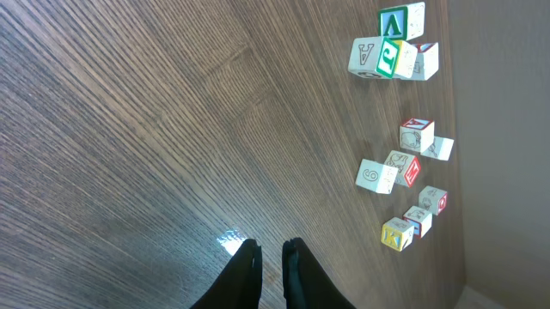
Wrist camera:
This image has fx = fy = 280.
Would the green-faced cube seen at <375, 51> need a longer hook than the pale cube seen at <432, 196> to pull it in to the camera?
No.

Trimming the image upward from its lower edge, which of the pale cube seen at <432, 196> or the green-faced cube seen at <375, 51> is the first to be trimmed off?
The pale cube.

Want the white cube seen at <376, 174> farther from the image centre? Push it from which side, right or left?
Left.

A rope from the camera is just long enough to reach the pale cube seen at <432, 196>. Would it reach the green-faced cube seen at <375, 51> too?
Yes.

